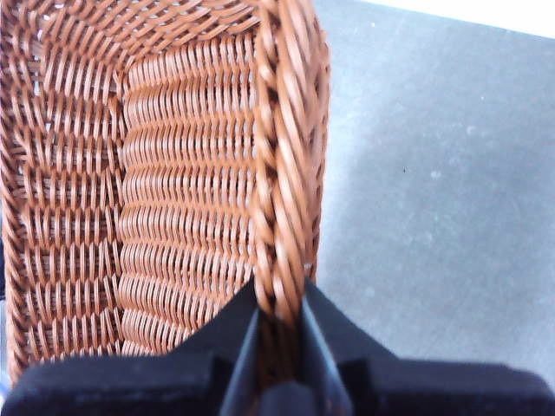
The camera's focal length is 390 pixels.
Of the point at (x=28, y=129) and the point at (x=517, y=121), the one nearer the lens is the point at (x=28, y=129).
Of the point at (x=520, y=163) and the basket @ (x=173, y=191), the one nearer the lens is the basket @ (x=173, y=191).
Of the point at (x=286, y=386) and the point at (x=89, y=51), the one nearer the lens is the point at (x=286, y=386).
